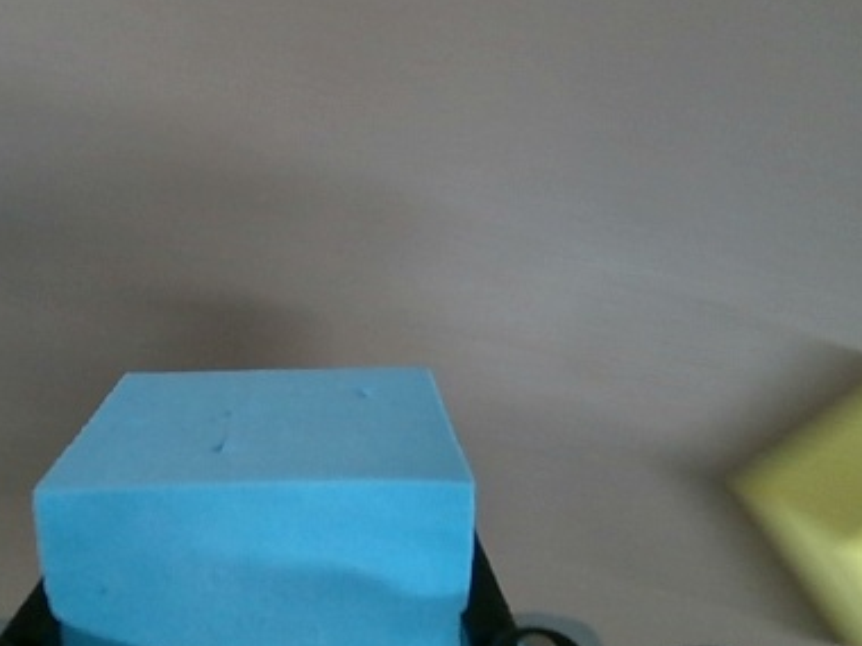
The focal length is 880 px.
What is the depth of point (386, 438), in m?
0.138
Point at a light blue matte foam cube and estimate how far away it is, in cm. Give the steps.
Location: (259, 533)
Endpoints: (46, 576), (468, 576)
Apparent span = 468 − 46 = 422 px
Actual span ≈ 5.8 cm
Distance from the camera = focal length × actual span ÷ apparent span = 880 × 5.8 ÷ 422 = 12.1 cm
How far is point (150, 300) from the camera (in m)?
0.257
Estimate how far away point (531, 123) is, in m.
0.255
